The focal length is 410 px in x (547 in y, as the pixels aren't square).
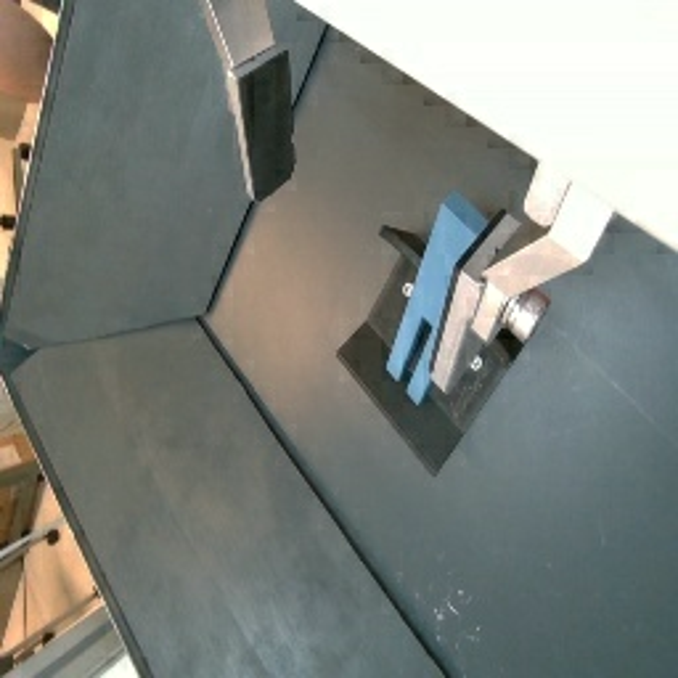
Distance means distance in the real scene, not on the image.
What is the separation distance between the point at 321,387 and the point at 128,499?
0.226m

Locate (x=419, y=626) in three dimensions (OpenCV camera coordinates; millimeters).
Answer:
(88, 213, 406)

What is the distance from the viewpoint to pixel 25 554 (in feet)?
8.071

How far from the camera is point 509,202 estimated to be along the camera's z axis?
1.106 ft

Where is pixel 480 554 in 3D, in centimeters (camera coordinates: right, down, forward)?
(13.5, 14.6, 37.1)

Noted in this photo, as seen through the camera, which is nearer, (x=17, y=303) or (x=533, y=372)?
(x=533, y=372)

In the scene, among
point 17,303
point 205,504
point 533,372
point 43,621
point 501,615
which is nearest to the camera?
point 533,372

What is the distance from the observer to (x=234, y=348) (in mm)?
498

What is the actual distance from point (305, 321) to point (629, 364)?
28.7cm

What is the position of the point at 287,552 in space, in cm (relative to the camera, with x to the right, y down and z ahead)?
(-4.5, 16.4, 42.3)

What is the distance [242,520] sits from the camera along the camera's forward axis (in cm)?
43.4

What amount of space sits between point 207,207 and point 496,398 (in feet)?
1.090

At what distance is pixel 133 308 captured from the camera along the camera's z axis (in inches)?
19.57

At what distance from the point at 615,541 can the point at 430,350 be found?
0.181 m

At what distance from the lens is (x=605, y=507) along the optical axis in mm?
320

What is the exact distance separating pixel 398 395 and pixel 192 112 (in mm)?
295

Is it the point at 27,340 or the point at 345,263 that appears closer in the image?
the point at 345,263

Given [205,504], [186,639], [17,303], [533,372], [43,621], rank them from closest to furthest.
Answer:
[533,372]
[186,639]
[205,504]
[17,303]
[43,621]

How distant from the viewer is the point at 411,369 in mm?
381

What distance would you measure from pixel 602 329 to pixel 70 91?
0.499 meters

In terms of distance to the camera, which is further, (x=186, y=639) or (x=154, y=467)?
(x=154, y=467)

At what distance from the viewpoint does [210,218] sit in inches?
18.25

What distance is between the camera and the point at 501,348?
286 millimetres
